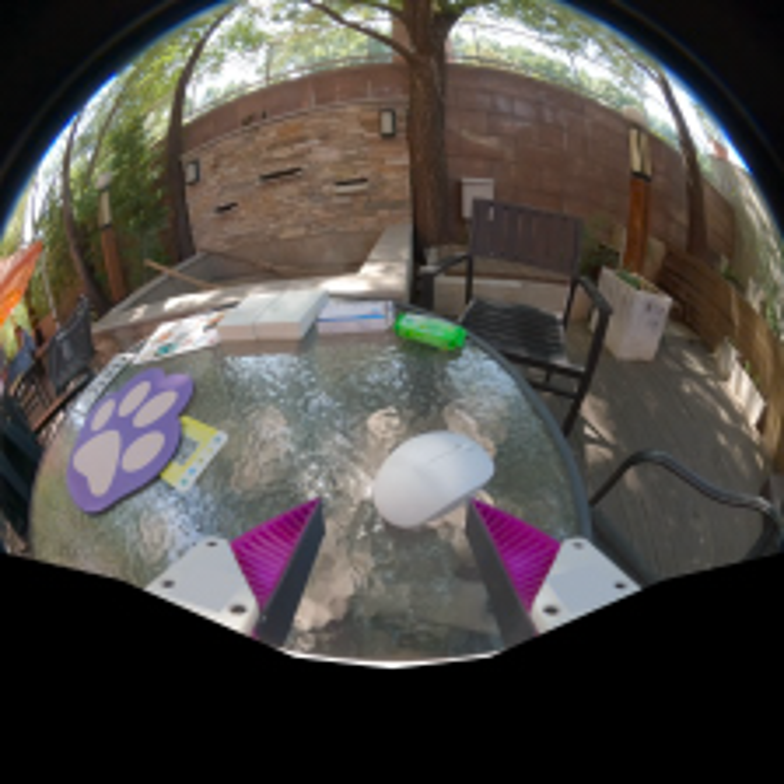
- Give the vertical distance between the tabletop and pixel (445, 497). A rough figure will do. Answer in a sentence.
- Relative to the tabletop, the height of pixel (445, 497) is 1 in.
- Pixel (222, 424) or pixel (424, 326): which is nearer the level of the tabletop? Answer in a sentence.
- Of pixel (222, 424) and pixel (424, 326), pixel (222, 424) is lower.
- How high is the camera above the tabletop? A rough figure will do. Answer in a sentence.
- The lens's height over the tabletop is 8 in.
